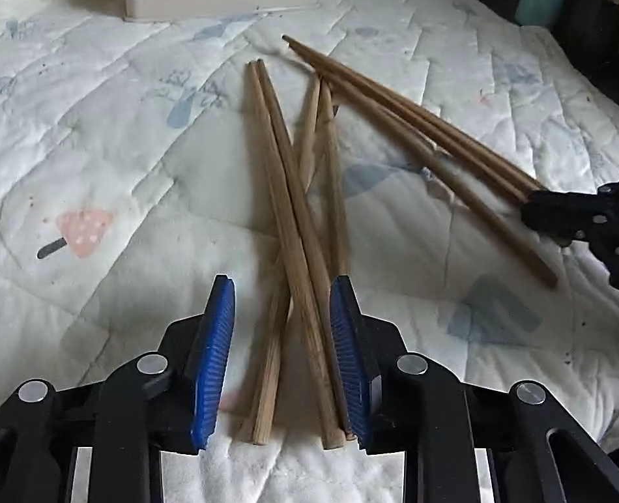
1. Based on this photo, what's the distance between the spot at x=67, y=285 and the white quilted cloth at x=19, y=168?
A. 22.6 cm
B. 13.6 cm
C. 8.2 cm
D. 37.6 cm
C.
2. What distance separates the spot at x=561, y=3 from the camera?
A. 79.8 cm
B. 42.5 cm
B.
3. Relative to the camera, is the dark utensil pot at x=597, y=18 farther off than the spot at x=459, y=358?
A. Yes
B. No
A.
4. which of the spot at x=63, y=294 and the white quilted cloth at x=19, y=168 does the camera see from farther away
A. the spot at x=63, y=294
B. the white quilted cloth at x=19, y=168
B.
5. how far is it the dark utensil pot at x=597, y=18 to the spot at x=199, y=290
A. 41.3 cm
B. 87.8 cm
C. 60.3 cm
C.
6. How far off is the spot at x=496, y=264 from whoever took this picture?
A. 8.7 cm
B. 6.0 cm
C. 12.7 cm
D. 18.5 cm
D.
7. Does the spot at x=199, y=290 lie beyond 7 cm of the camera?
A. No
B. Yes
B.
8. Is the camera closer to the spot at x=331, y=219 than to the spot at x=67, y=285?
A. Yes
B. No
B.
